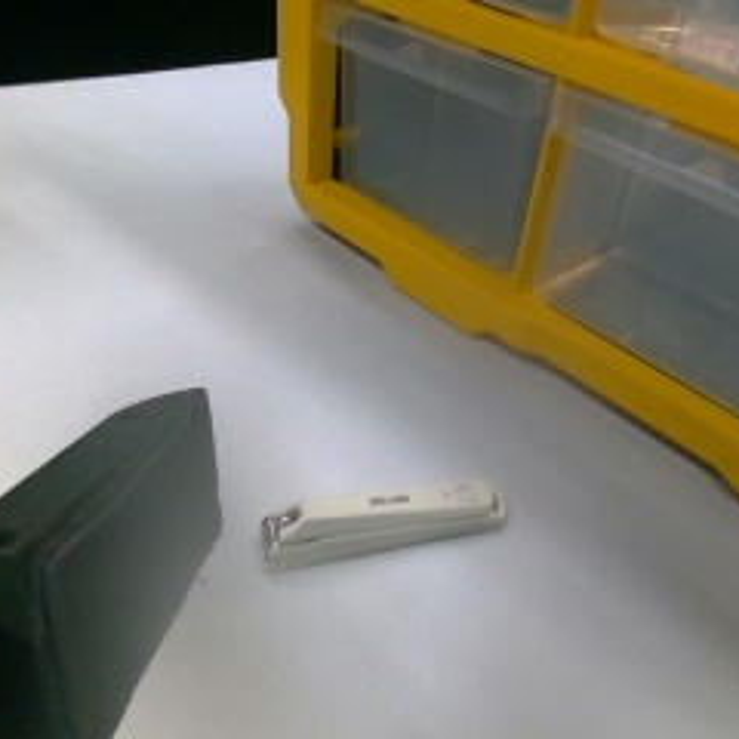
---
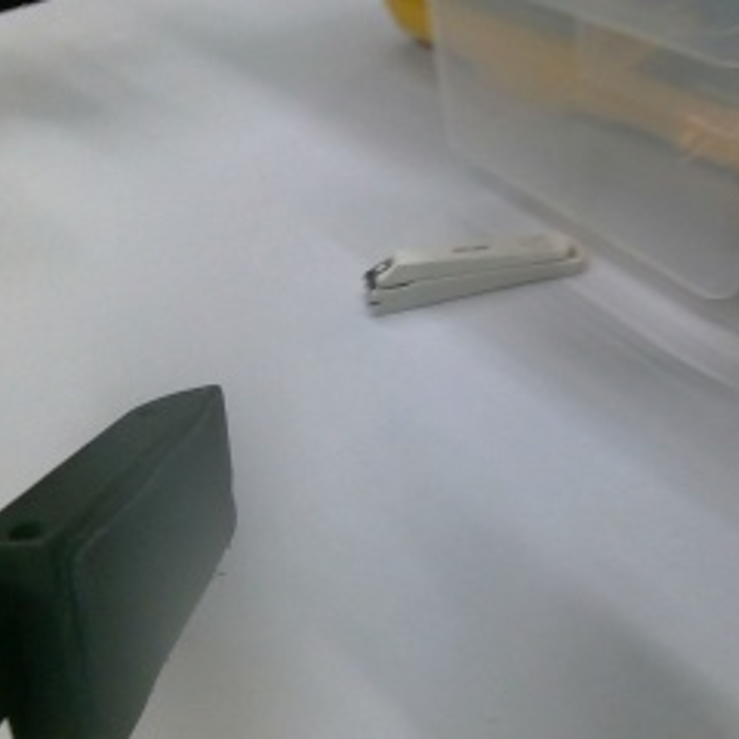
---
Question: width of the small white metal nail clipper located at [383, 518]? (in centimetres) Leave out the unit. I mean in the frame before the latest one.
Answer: 1.7

